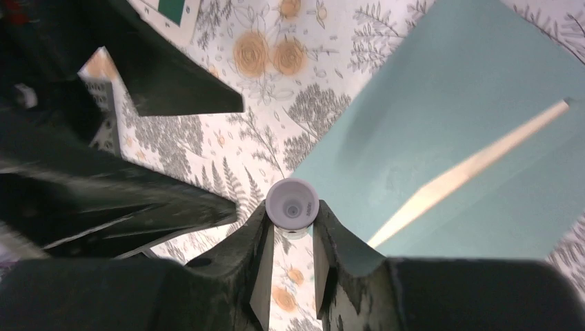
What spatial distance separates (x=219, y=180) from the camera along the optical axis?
0.33 meters

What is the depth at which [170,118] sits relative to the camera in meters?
0.35

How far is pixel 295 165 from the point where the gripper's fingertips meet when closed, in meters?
0.13

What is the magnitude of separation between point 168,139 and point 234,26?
0.542 ft

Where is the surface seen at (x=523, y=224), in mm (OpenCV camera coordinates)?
(147, 36, 191)

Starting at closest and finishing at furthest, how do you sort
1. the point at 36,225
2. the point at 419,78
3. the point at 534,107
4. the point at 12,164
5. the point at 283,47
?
the point at 12,164 < the point at 36,225 < the point at 534,107 < the point at 419,78 < the point at 283,47

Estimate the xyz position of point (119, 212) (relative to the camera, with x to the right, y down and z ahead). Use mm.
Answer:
(-75, 18, 126)

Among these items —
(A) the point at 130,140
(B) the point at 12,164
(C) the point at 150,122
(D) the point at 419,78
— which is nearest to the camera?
(B) the point at 12,164

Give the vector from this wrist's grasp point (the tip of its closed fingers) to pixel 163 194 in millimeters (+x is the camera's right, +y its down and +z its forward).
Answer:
(-54, -8, -25)

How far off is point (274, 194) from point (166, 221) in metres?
0.06

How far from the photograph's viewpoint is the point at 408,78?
205 millimetres

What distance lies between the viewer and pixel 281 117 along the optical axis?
26.8 cm

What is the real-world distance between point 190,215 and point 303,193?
59mm

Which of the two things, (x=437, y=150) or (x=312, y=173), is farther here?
(x=312, y=173)

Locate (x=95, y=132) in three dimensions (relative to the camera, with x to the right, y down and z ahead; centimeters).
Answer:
(-12.2, -2.3, 18.1)

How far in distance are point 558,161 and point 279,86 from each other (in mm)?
202

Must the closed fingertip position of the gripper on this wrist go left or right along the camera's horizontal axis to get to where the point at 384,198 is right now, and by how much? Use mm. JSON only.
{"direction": "right", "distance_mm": 71}

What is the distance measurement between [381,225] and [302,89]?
129mm

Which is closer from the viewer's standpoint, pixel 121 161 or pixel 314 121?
pixel 121 161

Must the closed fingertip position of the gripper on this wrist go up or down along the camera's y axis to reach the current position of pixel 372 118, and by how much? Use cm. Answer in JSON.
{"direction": "up", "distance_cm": 5.6}

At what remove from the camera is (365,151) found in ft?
0.77

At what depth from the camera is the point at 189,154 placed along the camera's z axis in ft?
1.15

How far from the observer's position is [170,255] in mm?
431

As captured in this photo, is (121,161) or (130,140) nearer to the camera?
(121,161)

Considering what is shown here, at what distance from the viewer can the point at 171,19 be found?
1.009 feet

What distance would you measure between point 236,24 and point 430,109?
7.19 inches

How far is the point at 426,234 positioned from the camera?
225 millimetres
